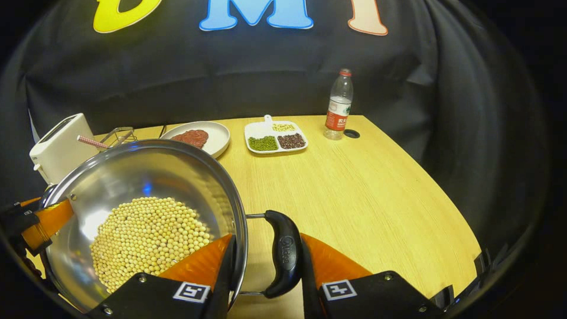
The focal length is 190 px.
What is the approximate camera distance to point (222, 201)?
163 millimetres

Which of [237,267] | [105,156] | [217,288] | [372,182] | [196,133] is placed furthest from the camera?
[196,133]

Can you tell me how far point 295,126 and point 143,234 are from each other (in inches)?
19.47

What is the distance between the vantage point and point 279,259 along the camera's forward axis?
9.7cm

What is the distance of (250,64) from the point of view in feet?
1.678

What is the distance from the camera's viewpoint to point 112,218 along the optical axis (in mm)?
163

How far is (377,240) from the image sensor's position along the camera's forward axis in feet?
0.898

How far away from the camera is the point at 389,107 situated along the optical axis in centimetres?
68.1

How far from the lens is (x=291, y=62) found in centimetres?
53.1

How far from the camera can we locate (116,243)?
0.135 meters

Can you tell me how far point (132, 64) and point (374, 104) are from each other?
2.981 ft

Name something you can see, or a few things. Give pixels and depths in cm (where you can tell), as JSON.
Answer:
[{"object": "water bottle", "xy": [338, 104]}, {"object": "divided dish", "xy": [275, 136], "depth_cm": 50.9}, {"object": "pot", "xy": [148, 178], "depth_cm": 20.3}]

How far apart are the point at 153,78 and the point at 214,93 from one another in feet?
0.741

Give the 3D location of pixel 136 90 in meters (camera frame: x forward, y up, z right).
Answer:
(0.468, 0.276, -0.496)

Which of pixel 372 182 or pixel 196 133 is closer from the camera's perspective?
pixel 372 182

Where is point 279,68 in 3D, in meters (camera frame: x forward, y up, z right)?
(0.537, 0.323, -0.007)

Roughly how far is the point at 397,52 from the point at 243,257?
82.4 cm

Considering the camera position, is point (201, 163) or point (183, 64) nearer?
point (201, 163)
